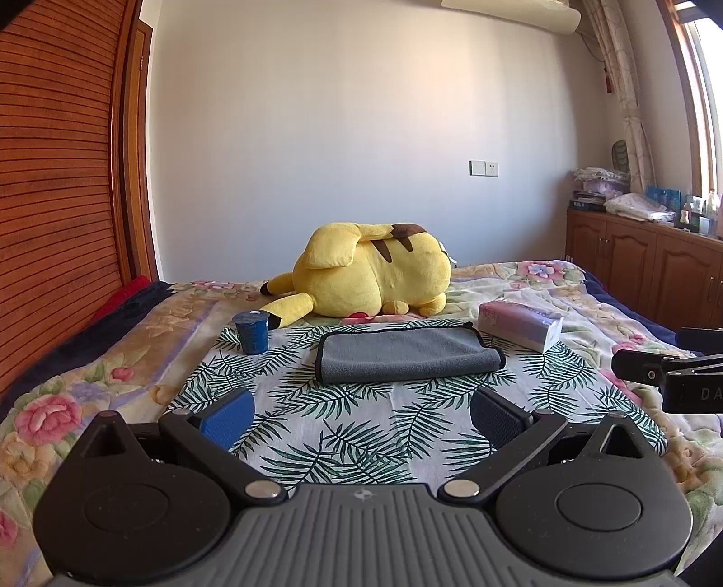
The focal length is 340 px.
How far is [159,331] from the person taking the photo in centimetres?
64.9

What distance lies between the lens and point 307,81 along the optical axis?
147.1 cm

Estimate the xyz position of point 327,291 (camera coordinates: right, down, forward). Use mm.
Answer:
(-84, -50, 758)

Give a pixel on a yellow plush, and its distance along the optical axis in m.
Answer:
(375, 276), 0.793 m

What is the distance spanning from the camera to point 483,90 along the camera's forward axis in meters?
1.513

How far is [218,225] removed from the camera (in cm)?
172.6

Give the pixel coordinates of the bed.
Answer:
[633,312]

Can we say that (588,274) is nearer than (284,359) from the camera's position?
No

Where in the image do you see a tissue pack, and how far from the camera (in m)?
(520,325), 0.576 m

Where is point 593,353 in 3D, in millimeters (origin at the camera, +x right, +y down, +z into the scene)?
(466, 83, 566)

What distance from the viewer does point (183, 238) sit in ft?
5.687

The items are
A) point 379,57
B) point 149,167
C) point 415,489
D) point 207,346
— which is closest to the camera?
point 415,489

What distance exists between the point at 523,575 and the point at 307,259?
73.6cm

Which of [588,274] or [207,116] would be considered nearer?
[588,274]

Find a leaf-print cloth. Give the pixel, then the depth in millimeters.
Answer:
(362, 429), 390 millimeters

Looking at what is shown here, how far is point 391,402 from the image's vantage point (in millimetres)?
441

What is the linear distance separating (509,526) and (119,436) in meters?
0.095

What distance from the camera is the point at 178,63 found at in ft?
4.387

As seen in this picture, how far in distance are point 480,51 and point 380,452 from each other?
2.089 metres

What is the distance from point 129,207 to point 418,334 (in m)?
0.867

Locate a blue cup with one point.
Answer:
(251, 333)

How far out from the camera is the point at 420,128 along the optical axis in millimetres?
1596
